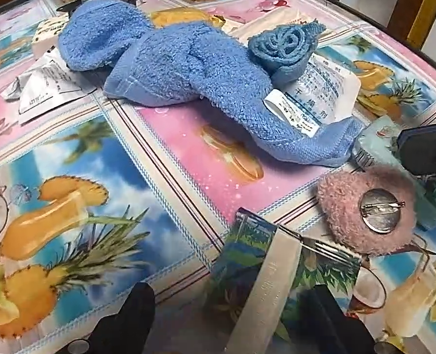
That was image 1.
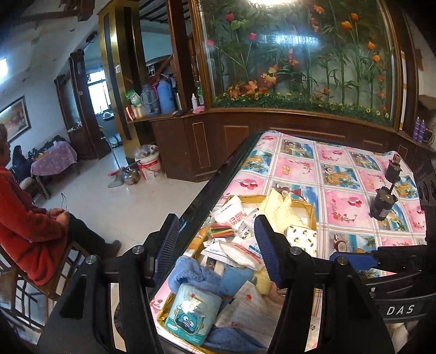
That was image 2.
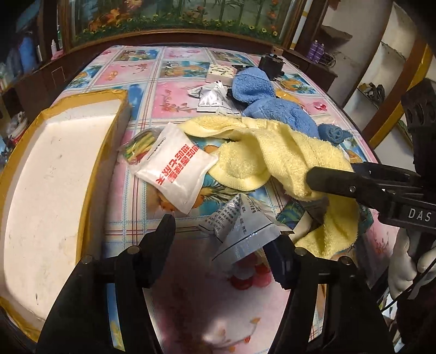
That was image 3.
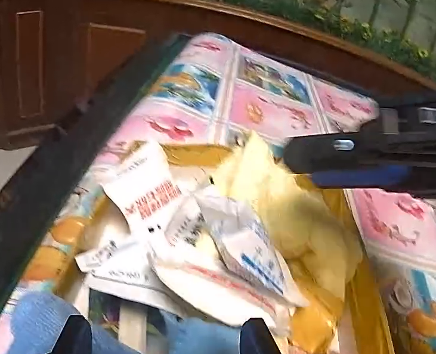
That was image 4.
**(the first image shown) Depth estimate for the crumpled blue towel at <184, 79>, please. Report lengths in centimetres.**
18.0 cm

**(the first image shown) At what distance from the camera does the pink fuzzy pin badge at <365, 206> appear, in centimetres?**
13.6 cm

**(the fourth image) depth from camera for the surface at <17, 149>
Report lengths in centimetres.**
149.1 cm

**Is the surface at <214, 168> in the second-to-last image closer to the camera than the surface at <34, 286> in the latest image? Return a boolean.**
True

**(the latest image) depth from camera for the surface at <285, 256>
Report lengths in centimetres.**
24.3 cm

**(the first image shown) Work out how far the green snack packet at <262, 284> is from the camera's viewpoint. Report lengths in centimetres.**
11.7 cm

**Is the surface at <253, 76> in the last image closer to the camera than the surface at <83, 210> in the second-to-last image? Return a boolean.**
False

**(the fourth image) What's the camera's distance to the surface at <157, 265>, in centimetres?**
16.1 cm

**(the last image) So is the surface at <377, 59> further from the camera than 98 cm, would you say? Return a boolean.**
True

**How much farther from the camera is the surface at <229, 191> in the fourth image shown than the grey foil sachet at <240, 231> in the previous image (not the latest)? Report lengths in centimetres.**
16.7 cm

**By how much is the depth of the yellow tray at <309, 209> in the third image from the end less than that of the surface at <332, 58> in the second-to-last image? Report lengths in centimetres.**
71.6 cm

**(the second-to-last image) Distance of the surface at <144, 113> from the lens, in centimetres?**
22.0 cm

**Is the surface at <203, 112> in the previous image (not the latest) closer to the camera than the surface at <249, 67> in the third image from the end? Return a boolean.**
True

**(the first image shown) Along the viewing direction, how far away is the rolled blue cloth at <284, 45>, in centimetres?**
16.3 cm

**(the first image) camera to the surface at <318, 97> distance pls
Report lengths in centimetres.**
19.9 cm

